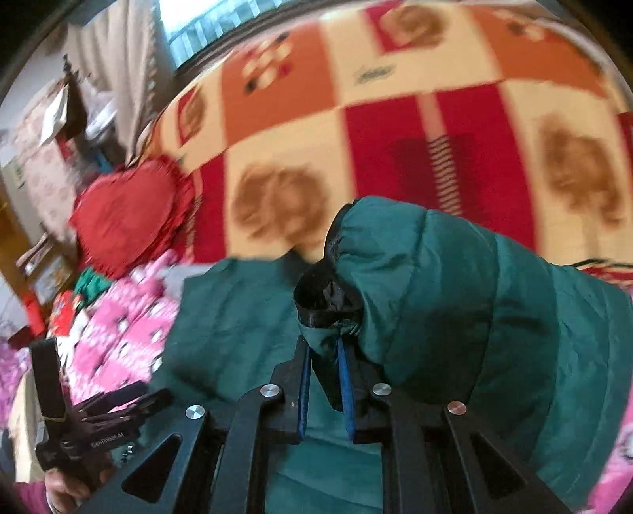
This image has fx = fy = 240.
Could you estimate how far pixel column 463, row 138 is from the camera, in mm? It's 247 mm away.
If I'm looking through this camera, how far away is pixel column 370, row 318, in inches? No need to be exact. Close to 4 in.
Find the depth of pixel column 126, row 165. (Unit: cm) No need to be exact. Pixel column 126, row 165 sits about 57 cm away.
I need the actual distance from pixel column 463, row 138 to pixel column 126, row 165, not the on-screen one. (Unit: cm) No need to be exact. Around 93 cm, point to point.
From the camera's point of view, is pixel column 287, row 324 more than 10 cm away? Yes
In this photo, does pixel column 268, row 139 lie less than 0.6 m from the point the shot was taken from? Yes
